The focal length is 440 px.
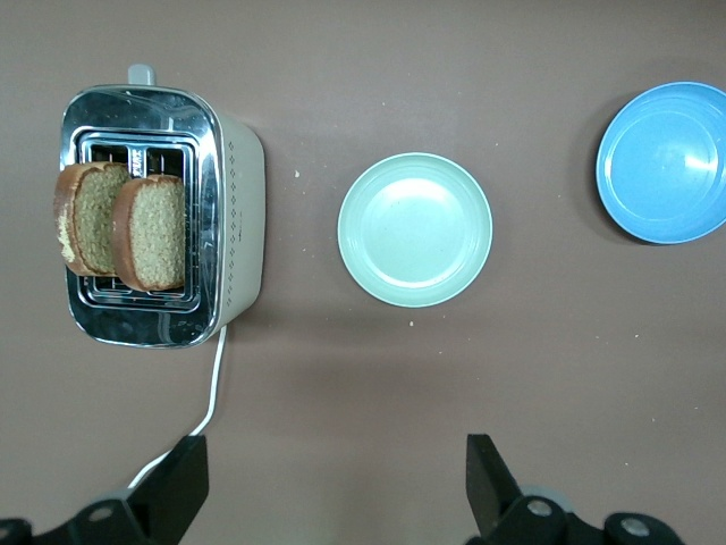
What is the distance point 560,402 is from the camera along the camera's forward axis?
62.3cm

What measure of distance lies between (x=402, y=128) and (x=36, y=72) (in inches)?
18.92

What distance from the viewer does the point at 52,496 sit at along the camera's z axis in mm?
660

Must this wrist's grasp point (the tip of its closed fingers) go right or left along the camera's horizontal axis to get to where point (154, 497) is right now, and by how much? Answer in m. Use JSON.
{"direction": "left", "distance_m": 0.045}

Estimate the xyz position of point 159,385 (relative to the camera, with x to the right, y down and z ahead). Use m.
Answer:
(-0.298, 0.155, 0.629)

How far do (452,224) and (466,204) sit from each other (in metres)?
0.031

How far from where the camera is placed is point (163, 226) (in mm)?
406

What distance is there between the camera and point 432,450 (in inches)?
25.09

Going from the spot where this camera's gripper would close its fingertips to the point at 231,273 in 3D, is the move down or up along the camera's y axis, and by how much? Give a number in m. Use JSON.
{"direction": "up", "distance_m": 0.067}

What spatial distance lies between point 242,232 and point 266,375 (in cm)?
23.6

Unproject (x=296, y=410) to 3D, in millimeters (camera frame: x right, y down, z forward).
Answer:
(-101, 191, 631)

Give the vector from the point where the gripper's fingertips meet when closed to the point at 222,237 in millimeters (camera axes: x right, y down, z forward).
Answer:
(-129, -100, 260)

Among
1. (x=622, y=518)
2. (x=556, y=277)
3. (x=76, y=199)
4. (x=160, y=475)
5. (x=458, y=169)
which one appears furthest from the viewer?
(x=556, y=277)

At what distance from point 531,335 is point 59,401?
68.5cm

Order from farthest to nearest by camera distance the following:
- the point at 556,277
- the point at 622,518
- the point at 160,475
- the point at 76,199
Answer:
the point at 556,277
the point at 76,199
the point at 160,475
the point at 622,518

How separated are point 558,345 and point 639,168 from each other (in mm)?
255

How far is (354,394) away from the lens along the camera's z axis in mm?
626

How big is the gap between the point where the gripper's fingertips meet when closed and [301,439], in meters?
0.512

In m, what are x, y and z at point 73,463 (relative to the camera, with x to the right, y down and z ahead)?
(-0.439, 0.278, 0.651)

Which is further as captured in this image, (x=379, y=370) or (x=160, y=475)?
(x=379, y=370)

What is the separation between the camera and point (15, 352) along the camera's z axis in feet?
2.053

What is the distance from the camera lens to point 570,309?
23.70 inches

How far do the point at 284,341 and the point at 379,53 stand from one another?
1.314 ft

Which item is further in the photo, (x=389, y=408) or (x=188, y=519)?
(x=389, y=408)

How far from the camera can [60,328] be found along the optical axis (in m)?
0.619

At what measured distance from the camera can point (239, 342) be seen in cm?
61.7
